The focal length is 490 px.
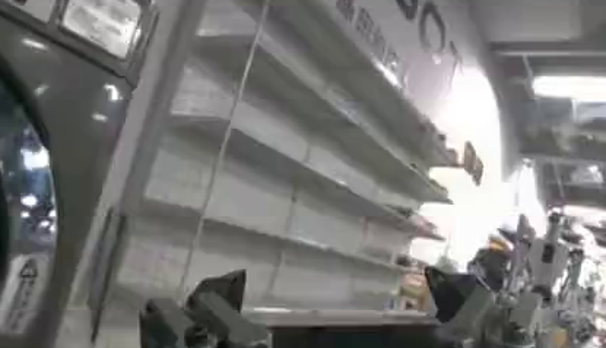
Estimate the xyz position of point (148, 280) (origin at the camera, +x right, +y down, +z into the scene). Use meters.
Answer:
(-0.559, 0.381, 1.769)

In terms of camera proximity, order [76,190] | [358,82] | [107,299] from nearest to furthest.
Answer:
1. [76,190]
2. [107,299]
3. [358,82]

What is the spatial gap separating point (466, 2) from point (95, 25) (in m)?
4.675

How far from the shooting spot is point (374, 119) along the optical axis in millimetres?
3218

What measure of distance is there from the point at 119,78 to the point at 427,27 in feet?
11.826

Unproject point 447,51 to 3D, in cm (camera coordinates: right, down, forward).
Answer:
(132.0, -111.2, 435.7)

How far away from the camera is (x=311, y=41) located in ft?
7.656

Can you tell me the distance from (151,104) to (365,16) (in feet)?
5.652

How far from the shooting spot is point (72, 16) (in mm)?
608

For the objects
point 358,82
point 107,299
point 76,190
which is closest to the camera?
point 76,190

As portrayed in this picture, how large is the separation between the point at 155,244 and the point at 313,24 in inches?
45.80

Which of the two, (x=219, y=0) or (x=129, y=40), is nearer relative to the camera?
(x=129, y=40)

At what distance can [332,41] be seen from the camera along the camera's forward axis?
2314mm

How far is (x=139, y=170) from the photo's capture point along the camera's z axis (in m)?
1.768

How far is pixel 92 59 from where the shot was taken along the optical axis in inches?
25.41

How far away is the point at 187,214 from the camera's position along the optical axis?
1.858 metres

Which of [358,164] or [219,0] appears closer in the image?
[219,0]

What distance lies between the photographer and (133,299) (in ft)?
5.684

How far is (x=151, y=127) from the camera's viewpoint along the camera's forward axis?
180.2cm

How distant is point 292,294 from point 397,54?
1.885 metres

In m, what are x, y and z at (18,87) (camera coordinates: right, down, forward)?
(-0.335, -0.102, 0.575)

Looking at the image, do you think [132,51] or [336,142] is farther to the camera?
[336,142]

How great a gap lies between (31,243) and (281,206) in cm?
187.9
